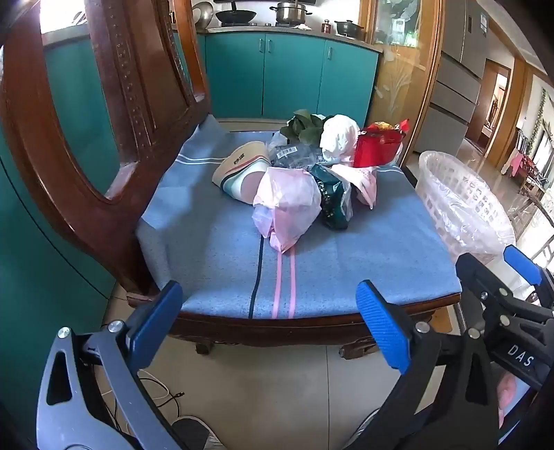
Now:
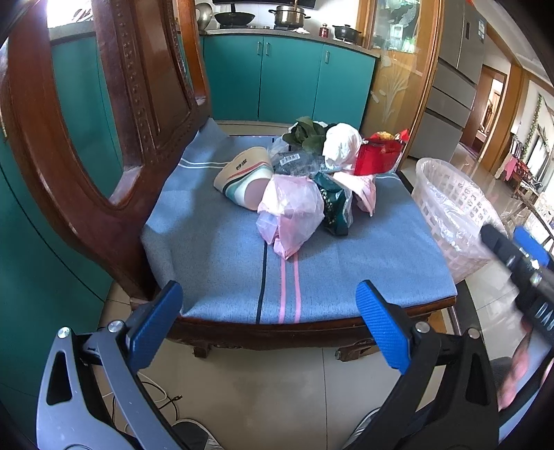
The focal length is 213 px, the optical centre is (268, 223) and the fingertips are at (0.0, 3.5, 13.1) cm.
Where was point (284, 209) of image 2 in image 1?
[279, 202]
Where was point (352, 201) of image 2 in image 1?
[351, 194]
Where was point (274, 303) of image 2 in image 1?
[268, 298]
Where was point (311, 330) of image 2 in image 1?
[307, 326]
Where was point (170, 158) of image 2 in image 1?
[166, 154]
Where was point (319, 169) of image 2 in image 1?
[317, 162]
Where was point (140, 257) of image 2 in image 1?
[136, 252]
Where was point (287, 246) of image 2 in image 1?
[283, 240]
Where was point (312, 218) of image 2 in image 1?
[308, 211]
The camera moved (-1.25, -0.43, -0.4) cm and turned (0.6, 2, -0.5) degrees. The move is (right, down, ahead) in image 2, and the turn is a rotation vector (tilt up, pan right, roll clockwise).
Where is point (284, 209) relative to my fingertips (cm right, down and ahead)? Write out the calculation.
In image 1: (279, 202)
Lens distortion: small
Corrected for the turn = (279, 202) rotated by (-0.6, -2, 0.5) degrees = (272, 204)
Parallax in x = 272 - 284 = -12 px
Pixels from centre = 272 - 268 = 4 px
Depth = (focal length × move right - pixels from centre × move ahead) / parallax = (213 × (-1.25) - 4 × (-0.4)) / (-12) = (-266.25 - (-1.6)) / (-12) = -264.65 / (-12) = 22.1 cm
Right of the camera = (x - centre x) × depth / focal length = (284 - 268) × 22.1 / 213 = 1.7 cm
Down from the camera = (y - centre y) × depth / focal length = (209 - 223) × 22.1 / 213 = -1.5 cm
Offset = (right, down, depth) - fingertips = (1.7, -1.5, 22.1) - (0.0, 3.5, 13.1) = (1.7, -5.0, 9.0) cm
Between the fingers? no
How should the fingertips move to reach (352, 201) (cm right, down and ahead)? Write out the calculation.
In image 1: (351, 194)
Lens distortion: small
Corrected for the turn = (351, 194) rotated by (-0.6, -2, 0.5) degrees = (343, 197)
Parallax in x = 343 - 352 = -9 px, too small to triangulate
Estimated depth ≈ 26.6 cm
Right of the camera ≈ 11.1 cm
Down from the camera ≈ -2.9 cm
Offset = (right, down, depth) - fingertips = (11.1, -2.9, 26.6) - (0.0, 3.5, 13.1) = (11.1, -6.4, 13.5) cm
Between the fingers? no
